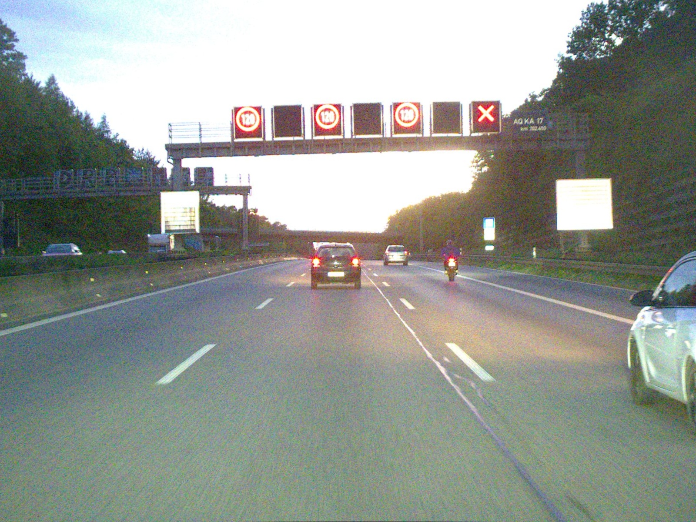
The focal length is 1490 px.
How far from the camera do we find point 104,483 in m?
9.49

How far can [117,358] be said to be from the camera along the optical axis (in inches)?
758

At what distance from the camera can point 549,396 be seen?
14716 millimetres

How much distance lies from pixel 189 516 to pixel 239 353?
11.9 metres

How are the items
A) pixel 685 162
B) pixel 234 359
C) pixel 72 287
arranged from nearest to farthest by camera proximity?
1. pixel 234 359
2. pixel 72 287
3. pixel 685 162

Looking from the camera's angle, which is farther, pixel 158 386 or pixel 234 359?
pixel 234 359

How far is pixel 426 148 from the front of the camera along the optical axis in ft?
236

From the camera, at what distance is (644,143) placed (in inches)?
3001

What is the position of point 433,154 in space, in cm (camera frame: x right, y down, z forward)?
(411, -507, 7141)

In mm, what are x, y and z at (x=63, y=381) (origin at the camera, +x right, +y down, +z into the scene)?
(-3113, 1307, 16322)

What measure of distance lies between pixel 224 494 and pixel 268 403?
513 cm

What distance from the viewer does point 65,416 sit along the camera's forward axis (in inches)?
512

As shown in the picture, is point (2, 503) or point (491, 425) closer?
point (2, 503)

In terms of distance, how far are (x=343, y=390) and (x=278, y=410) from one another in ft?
6.04

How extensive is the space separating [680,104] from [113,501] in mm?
64648

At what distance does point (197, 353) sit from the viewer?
20243 mm

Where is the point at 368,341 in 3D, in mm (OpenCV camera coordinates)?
(308, 1208, 22595)

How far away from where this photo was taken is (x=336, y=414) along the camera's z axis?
1321cm

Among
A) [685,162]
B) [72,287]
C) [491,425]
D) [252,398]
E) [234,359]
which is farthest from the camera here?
[685,162]

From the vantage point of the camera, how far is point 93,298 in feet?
116

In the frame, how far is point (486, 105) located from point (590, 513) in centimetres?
6352

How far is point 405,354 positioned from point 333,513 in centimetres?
1162

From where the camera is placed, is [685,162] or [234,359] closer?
[234,359]
